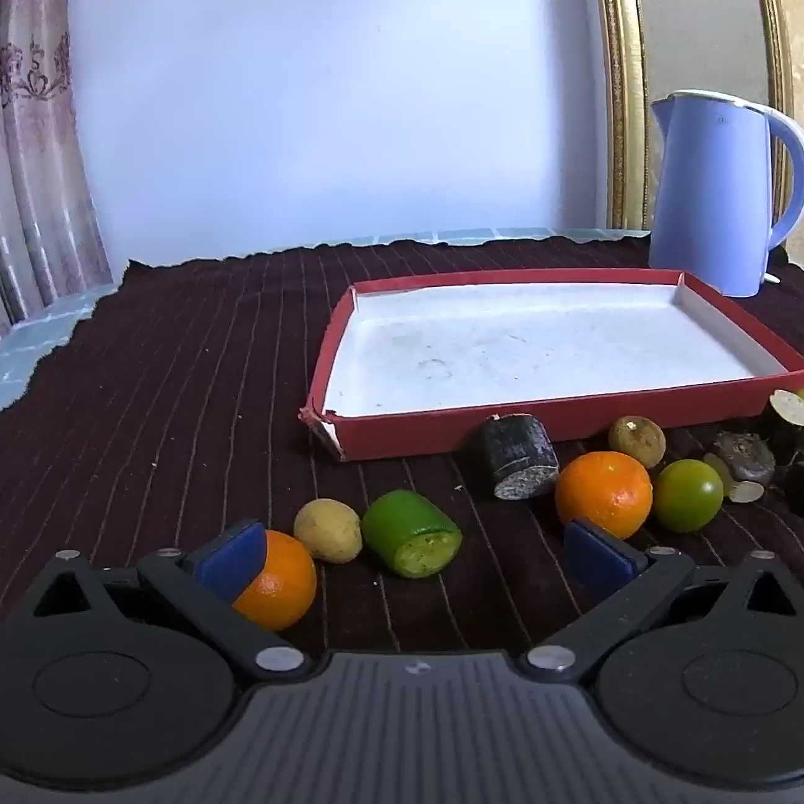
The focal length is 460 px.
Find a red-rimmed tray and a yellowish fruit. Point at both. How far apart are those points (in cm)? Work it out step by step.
Red-rimmed tray: at (419, 359), depth ≈ 32.7 cm
Yellowish fruit: at (326, 526), depth ≈ 17.8 cm
Offset in the image plane ≈ 9.1 cm
Depth offset = 32.7 - 17.8 = 14.9 cm
Total distance = √(offset in the image plane² + depth offset²) = √(9.1² + 14.9²) = 17.5 cm
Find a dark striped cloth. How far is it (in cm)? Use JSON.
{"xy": [154, 431], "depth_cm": 27.8}
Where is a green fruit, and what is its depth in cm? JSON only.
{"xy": [687, 487], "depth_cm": 17.3}
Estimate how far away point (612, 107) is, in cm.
62.2
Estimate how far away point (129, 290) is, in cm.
58.5
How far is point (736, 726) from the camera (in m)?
0.038
